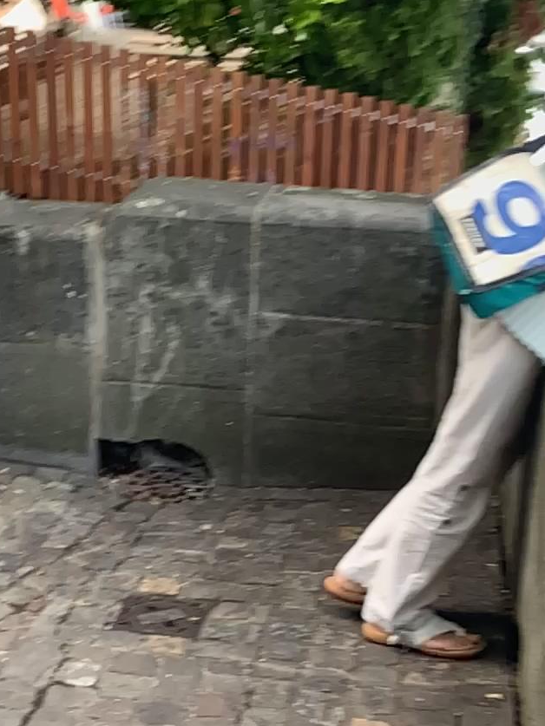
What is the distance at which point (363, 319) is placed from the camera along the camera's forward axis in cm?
395

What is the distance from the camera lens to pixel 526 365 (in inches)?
106

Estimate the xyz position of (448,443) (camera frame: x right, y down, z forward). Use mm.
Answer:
(367, 169, 2914)

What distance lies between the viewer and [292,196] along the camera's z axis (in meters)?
3.99

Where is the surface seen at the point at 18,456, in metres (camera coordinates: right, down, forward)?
(-0.77, 0.28, 4.17)

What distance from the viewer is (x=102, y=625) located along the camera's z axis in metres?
3.14

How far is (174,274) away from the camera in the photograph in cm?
399

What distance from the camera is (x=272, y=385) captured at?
4037 mm

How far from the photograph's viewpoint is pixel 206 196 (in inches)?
158

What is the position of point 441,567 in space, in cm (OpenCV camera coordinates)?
(38, 46, 312)

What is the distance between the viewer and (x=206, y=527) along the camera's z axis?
3748mm

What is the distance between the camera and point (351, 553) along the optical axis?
3.24 m
